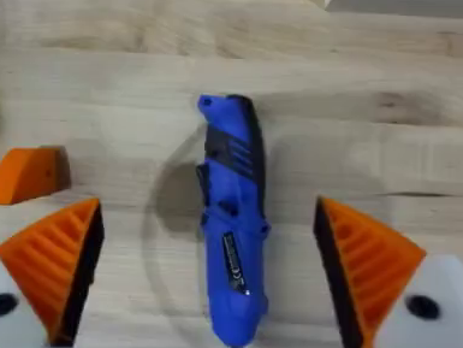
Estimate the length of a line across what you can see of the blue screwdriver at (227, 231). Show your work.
True size ≈ 5.1 cm
Edge pixels: (203, 232), (267, 230)
Apparent size = √((267 − 203)² + (232 − 230)²) = 64 px
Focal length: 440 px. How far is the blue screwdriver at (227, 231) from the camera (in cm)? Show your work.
Distance = focal length × true size / apparent size = 440 × 5.1 / 64 = 35.1 cm
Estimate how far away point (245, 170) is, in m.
0.341
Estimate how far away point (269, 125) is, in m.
0.373
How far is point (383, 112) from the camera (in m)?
0.367
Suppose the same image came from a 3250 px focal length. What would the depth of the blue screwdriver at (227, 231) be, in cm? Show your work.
Distance = focal length × true size / apparent size = 3250 × 5.1 / 64 = 259.0 cm
